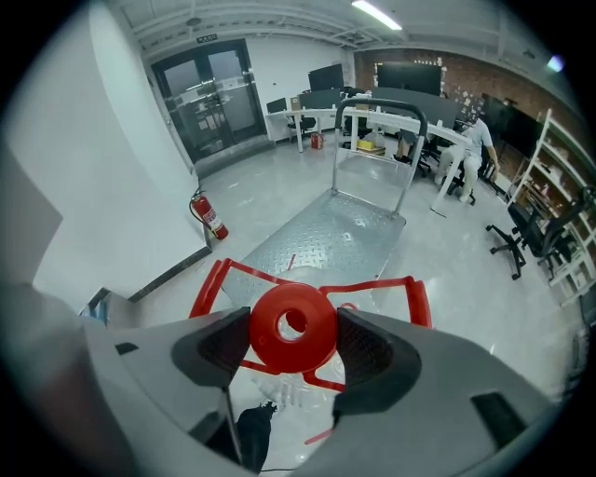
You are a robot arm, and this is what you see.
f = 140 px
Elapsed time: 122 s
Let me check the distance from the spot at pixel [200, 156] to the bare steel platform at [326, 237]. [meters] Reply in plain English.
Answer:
It's about 3.2 metres.
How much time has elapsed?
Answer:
122 seconds.
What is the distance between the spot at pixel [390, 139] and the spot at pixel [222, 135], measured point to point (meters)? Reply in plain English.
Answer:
Looks like 3.9 metres.
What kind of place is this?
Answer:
It is an indoor office or workshop space with a shiny, pale floor.
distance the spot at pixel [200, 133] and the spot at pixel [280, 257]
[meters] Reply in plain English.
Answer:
Looks like 3.2 metres.
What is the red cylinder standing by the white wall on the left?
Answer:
It is a fire extinguisher.
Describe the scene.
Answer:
A gripper holds a red ring-shaped object in front of a flatbed cart with a metal deck and an upright handle. Behind it are white desks with monitors, office chairs and a person in light clothing on the right. There are glass double doors at the back left and a shelf along the right side.
